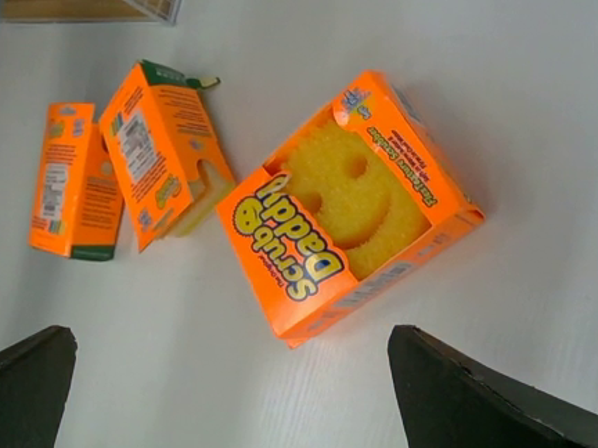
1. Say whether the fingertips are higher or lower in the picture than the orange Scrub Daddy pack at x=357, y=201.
lower
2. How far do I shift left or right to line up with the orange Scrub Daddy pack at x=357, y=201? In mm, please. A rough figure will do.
right: 70
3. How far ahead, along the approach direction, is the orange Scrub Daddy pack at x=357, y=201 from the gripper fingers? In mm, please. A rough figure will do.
145
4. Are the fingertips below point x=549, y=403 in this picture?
no
